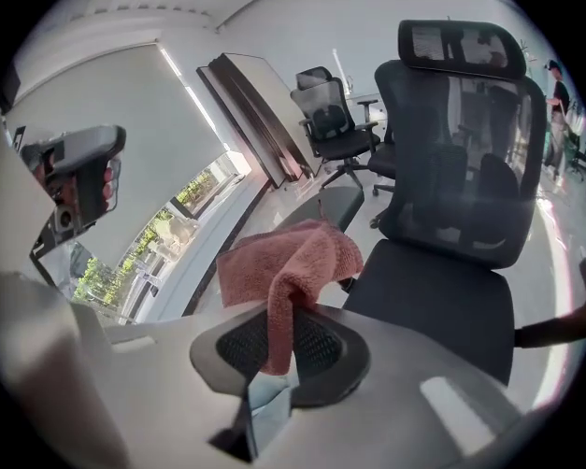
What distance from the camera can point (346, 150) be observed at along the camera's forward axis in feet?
3.230

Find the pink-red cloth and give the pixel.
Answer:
(286,265)

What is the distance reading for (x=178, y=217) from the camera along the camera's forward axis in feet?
3.462

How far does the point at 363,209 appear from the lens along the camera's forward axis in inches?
44.11

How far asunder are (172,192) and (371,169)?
165.9 cm

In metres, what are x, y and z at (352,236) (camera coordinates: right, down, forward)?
(0.443, 0.018, 1.007)

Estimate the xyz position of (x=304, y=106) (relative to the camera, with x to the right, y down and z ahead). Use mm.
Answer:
(123, -1244, 1095)

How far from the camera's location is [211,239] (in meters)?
1.299

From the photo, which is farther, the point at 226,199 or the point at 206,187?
the point at 206,187

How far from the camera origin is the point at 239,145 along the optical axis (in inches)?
59.83

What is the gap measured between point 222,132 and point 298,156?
100.4 cm

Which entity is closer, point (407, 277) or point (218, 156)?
point (407, 277)

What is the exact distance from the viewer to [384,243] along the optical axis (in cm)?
45.2

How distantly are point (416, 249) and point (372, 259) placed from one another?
15.5 cm

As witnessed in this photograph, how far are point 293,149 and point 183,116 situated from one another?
52.34 inches

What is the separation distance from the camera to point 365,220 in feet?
3.423

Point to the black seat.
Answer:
[431, 294]

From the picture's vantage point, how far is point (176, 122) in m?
0.955

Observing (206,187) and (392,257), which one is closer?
(392,257)

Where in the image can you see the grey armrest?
(345, 202)
